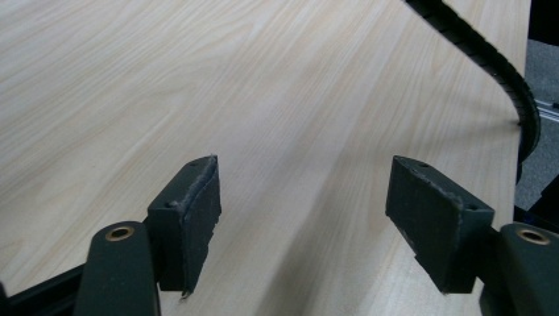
### Need the closer of the spot at (505, 142) and the spot at (321, 23) to the camera. Reply in plain English.
From the camera's viewpoint, the closer of the spot at (505, 142) and the spot at (321, 23) is the spot at (505, 142).

### From this vantage point, how far off is the spot at (42, 55) (cm)? Reply in plain English.
The spot at (42, 55) lies at roughly 24.2 cm from the camera.

### Judge whether the spot at (380, 231) lies more than 40 cm away from the camera.
No

### Is the camera closer to the spot at (372, 65) than to the spot at (512, 219)?
No

### what depth is the spot at (38, 80) at
Use cm. Reply in plain English.
The depth of the spot at (38, 80) is 22.4 cm.

